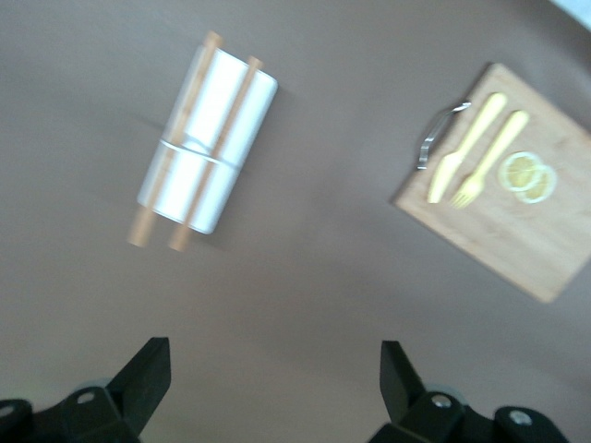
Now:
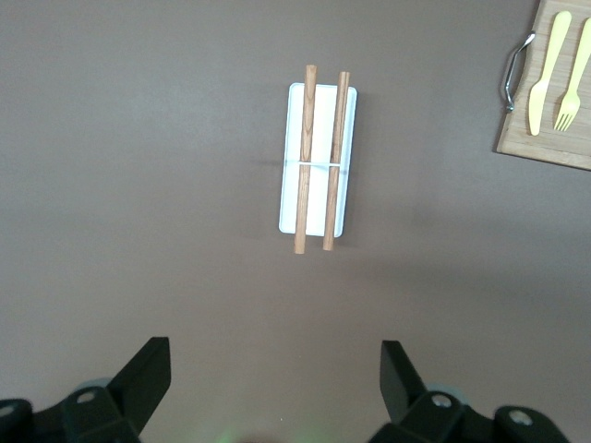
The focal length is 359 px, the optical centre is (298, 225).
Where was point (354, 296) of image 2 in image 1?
[202, 299]
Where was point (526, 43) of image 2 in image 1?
[458, 109]
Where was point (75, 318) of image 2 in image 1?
out of view
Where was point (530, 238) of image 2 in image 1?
[393, 297]
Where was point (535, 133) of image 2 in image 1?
[433, 201]
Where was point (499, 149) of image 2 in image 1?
[395, 203]
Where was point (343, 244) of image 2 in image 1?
[208, 242]
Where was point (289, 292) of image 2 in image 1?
[132, 272]
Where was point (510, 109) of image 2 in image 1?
[418, 168]
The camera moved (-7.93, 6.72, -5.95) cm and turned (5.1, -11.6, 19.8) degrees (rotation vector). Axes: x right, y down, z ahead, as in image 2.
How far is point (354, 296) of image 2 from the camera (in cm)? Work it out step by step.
In image 1: (202, 299)
Lens distortion: small
With the camera's turn undone = (202, 299) rotated by (-5.1, 11.6, -19.8) degrees = (310, 346)
Disparity in y = 346 - 296 = 50 px
Pixels from centre = 346 - 225 = 121 px
Depth = (focal length × move down - pixels from centre × move ahead) / disparity = (359 × 6.72 - 121 × (-5.95)) / 50 = (2412.48 - (-719.95)) / 50 = 3132.43 / 50 = 62.6 cm
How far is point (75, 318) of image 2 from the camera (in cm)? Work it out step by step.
In image 1: out of view, so can't triangulate
Estimated depth ≈ 65.8 cm
